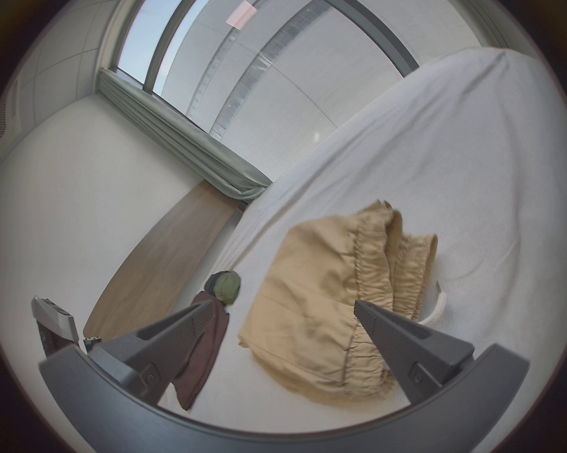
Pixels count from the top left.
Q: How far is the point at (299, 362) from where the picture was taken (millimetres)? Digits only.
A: 110
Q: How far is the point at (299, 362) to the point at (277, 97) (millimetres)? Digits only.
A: 1248
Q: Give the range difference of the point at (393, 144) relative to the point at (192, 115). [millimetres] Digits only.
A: -766
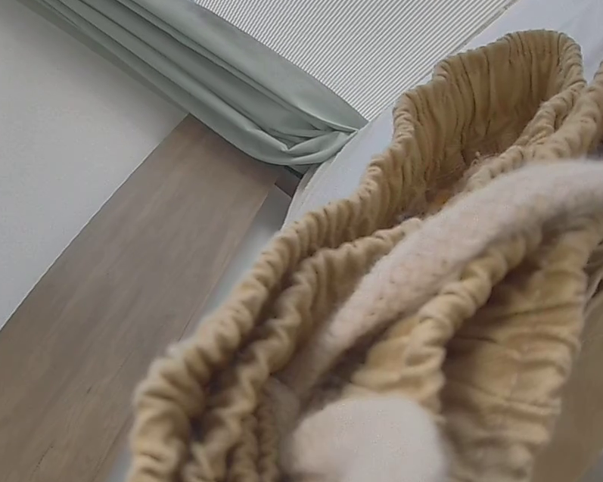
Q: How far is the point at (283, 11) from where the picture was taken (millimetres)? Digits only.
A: 1105
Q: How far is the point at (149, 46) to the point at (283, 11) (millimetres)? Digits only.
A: 445
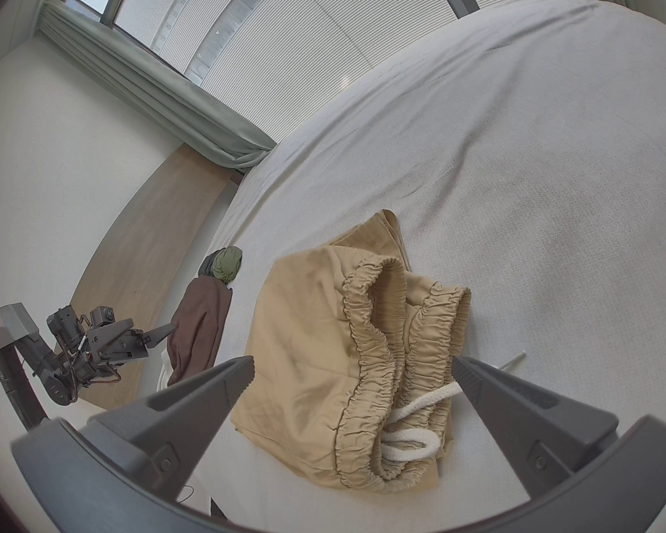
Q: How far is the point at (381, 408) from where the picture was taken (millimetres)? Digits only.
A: 115
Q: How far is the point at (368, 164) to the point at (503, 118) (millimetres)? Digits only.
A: 208
